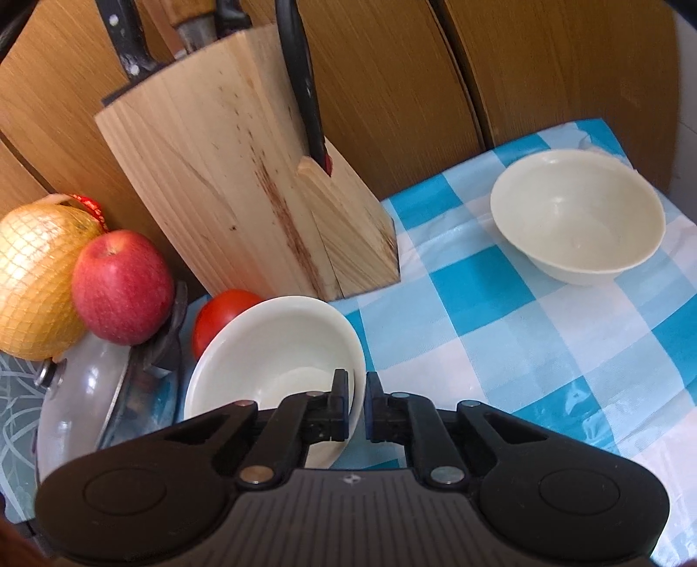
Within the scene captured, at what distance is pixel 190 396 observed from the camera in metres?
0.16

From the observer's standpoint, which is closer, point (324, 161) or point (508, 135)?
point (324, 161)

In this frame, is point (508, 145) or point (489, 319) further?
point (508, 145)

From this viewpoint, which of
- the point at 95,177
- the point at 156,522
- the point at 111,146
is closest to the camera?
the point at 156,522

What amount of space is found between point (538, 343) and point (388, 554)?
0.522 feet

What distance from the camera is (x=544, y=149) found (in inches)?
9.37

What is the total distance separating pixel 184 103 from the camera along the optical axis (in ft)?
0.42

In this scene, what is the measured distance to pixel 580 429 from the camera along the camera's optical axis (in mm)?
124

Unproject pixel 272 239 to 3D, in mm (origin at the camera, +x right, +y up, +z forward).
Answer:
(-51, 41, 205)

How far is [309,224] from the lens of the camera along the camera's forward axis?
195mm

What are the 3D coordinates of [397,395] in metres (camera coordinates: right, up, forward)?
(0.016, -0.031, 0.105)

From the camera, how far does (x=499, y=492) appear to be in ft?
0.16

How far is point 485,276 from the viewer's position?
7.97 inches

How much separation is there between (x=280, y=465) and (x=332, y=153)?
0.669 feet

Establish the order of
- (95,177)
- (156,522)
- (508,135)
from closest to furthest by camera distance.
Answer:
(156,522), (95,177), (508,135)

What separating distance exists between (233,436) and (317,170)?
0.16 metres

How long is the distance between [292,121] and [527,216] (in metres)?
0.15

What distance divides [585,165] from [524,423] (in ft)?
0.64

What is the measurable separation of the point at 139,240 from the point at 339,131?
0.18m

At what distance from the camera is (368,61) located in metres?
0.20

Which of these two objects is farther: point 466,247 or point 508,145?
point 508,145

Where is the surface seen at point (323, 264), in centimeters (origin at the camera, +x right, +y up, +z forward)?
(-1.9, 2.7, 22.2)

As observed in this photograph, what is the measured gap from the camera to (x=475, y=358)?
0.17m
